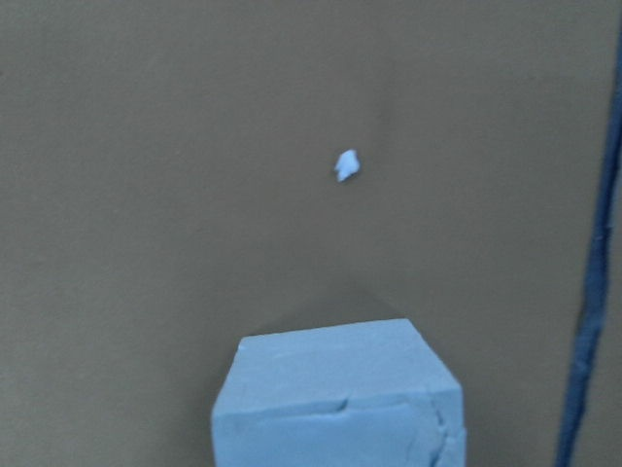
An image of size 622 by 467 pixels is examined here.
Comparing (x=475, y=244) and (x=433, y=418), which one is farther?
(x=475, y=244)

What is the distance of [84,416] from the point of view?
16.5 cm

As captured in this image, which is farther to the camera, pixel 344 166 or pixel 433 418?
pixel 344 166

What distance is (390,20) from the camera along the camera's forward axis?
0.15 m

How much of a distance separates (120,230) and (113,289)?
0.02 m

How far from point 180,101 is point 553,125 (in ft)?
0.42

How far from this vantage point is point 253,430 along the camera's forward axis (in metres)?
0.10

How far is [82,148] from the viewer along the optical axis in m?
0.16

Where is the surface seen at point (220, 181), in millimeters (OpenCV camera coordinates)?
(-32, -19, 158)

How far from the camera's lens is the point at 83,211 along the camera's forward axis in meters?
0.16

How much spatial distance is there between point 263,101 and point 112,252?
0.07 meters

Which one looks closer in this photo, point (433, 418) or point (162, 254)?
point (433, 418)

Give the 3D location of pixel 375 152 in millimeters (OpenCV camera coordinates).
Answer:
(22, -29, 158)

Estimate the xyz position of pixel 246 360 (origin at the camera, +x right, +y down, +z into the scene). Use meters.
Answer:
(-0.020, 0.038, 0.137)

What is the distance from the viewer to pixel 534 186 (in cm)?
15.9

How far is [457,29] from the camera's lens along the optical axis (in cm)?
15.4

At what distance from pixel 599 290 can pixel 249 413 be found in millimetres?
133

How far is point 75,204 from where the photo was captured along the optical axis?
0.16 meters

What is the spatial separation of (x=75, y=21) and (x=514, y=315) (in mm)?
184

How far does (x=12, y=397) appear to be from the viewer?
165mm

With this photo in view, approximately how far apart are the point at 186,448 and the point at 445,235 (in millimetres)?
122
